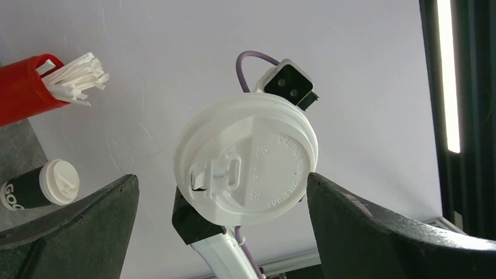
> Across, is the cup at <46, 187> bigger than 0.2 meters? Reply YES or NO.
NO.
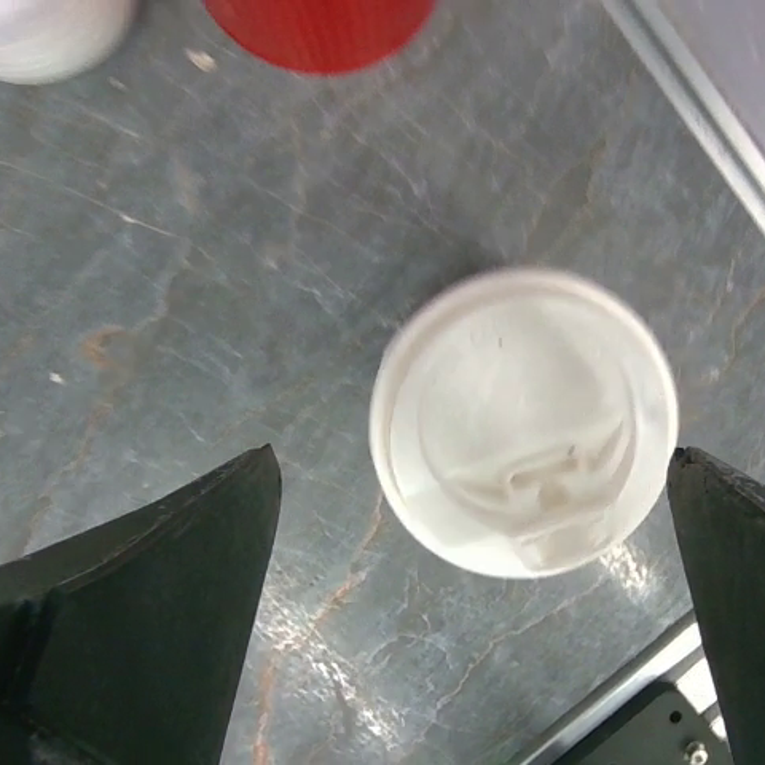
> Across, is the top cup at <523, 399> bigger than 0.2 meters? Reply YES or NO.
NO.
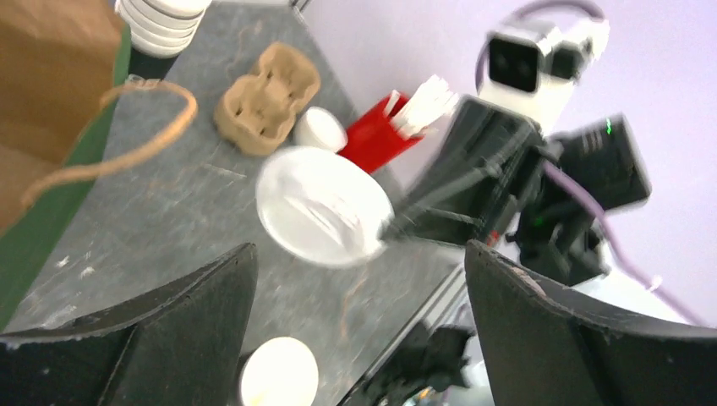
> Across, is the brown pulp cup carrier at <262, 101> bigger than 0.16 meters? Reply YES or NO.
NO.
